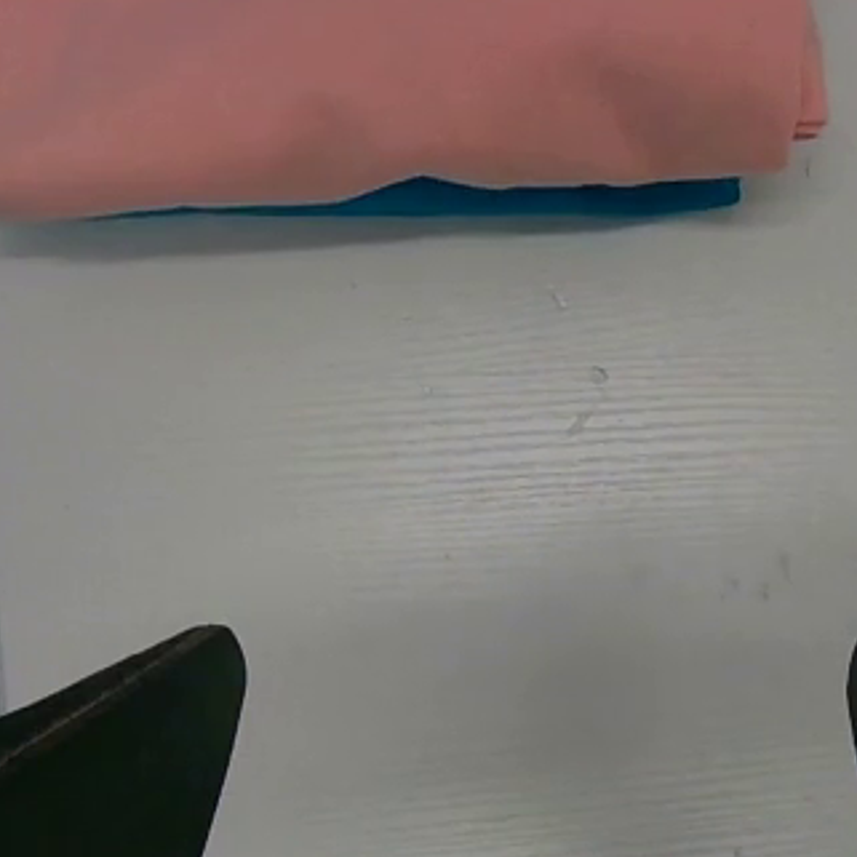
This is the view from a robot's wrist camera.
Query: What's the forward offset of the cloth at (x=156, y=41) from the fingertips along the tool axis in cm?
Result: Around 18.4 centimetres
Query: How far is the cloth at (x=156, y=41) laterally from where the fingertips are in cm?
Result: Left: 10.5 centimetres
